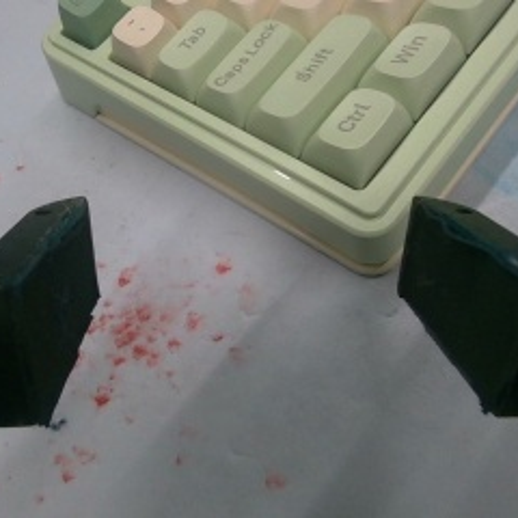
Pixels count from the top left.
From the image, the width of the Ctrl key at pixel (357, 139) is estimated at 2.2 cm.
